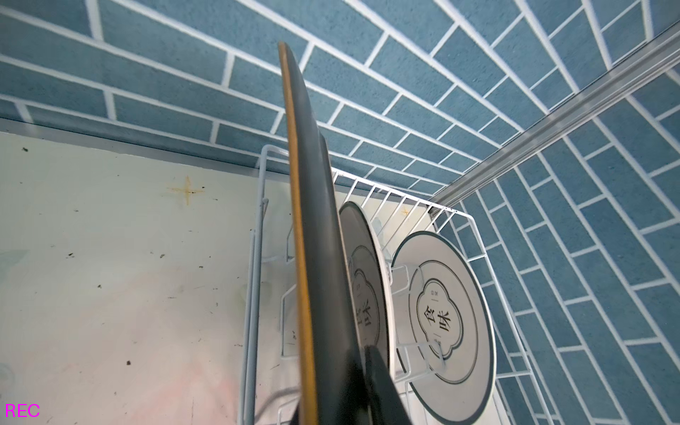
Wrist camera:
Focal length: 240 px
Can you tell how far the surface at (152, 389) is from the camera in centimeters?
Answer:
18.9 cm
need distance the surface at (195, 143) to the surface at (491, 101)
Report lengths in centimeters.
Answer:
41.6 cm
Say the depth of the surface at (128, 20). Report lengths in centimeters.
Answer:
18.8 cm
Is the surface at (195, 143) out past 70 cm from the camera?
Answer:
no
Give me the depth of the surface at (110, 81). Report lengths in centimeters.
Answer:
22.1 cm
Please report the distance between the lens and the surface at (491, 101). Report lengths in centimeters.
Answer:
35.6 cm
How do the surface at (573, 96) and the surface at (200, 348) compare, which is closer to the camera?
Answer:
the surface at (200, 348)
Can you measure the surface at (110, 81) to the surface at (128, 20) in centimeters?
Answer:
6.3 cm
